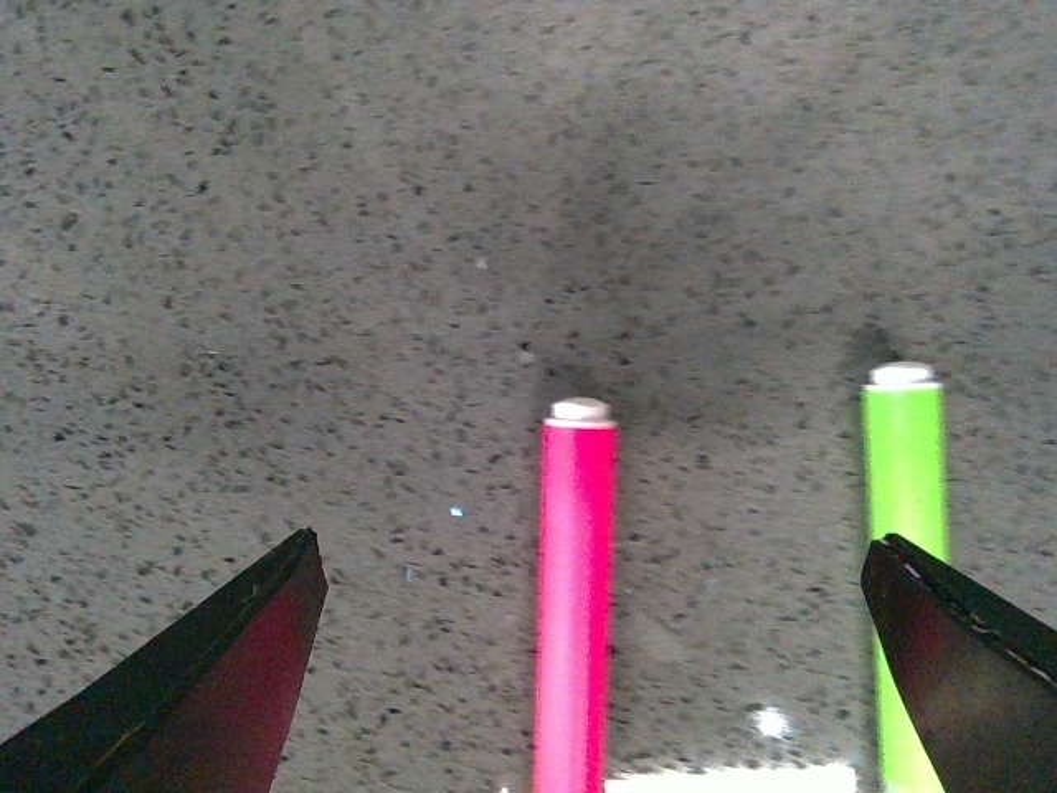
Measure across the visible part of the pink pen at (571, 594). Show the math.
True span: about 1.5 cm
Opposite edges: (538, 594), (607, 596)
Span in pixels = sqrt((607 - 538)^2 + (596 - 594)^2) = 69 px
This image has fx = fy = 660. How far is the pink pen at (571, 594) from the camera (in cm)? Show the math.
Distance = focal length * true span / span in pixels = 660 * 1.5 / 69 = 14.3 cm
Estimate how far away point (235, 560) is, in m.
0.146
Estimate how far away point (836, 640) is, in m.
0.150
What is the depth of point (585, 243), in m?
0.148
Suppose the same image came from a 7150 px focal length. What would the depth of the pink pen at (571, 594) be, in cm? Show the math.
Distance = focal length * true span / span in pixels = 7150 * 1.5 / 69 = 155.4 cm
